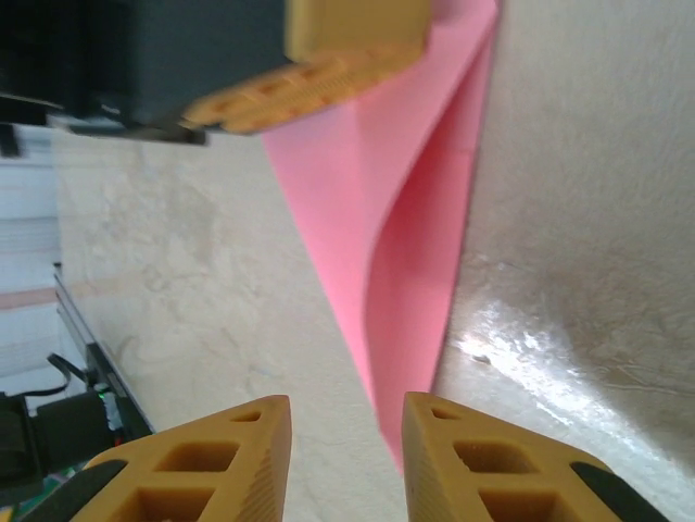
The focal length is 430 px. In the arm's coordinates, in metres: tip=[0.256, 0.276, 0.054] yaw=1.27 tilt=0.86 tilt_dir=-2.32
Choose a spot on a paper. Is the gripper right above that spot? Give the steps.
Paper: pixel (375, 171)
Going straight down, the gripper lands at: (461, 360)
Gap right in the picture ~ -0.033 m
Gap up in the picture ~ 0.056 m
Picture right, in the arm's axes = (cos(yaw), sin(yaw)) = (cos(1.27), sin(1.27)) = (0.296, 0.955)
Picture up, in the arm's axes = (-sin(yaw), cos(yaw)) = (-0.955, 0.296)
Move = gap right * picture right + gap up * picture up = -0.033 * (0.296, 0.955) + 0.056 * (-0.955, 0.296) = (-0.063, -0.015) m
Target = tip + move = (0.256, 0.276) + (-0.063, -0.015) = (0.193, 0.261) m
Length of the move = sqrt((-0.063)**2 + (-0.015)**2) = 0.065 m
Lined up (within 0.02 m)? 0.065 >= 0.02, so no
